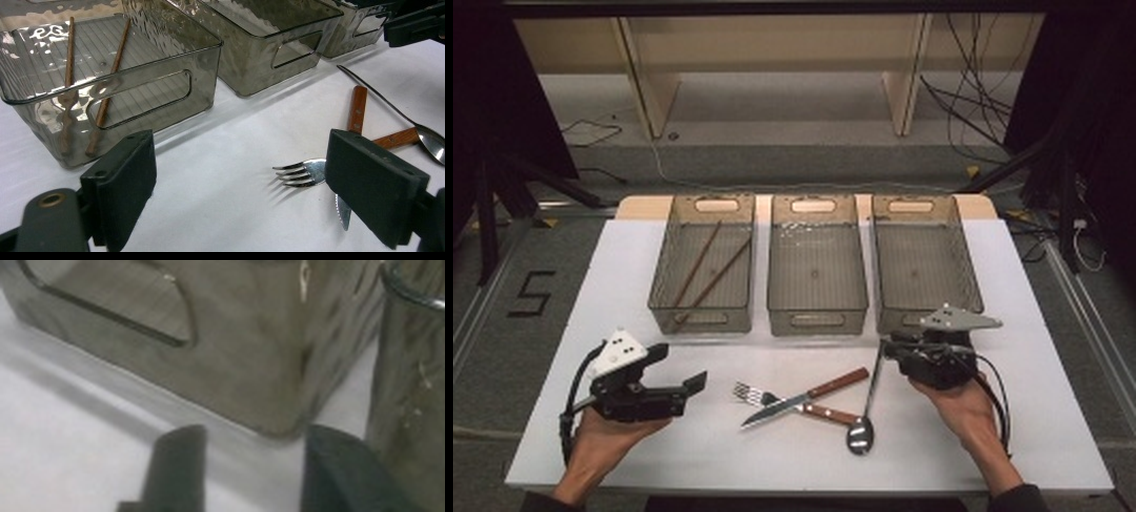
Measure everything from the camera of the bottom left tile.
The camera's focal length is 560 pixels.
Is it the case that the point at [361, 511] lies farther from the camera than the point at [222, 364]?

no

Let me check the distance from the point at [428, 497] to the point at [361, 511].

0.096 meters

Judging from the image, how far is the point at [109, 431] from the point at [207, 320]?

0.066 meters

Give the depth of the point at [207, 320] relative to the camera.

0.166 meters

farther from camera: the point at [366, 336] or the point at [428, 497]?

the point at [366, 336]

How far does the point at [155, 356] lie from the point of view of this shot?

0.201 meters

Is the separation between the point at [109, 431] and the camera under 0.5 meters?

yes

